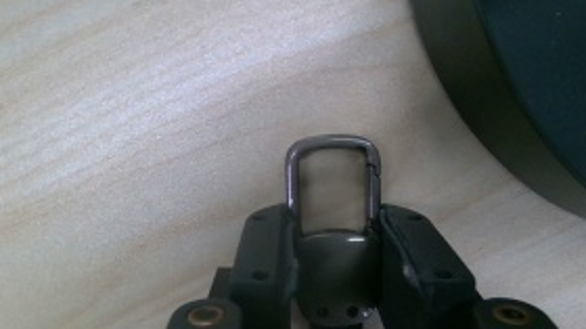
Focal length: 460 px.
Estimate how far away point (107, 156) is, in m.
0.105
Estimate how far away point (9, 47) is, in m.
0.100
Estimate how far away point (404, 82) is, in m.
0.102
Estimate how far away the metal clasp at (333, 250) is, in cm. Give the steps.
Physical size ≈ 4.2 cm
Edges: (333, 135), (333, 325)
Apparent size = 325 - 135 = 190 px
Depth = focal length * physical size / apparent size = 460 * 4.2 / 190 = 10.2 cm
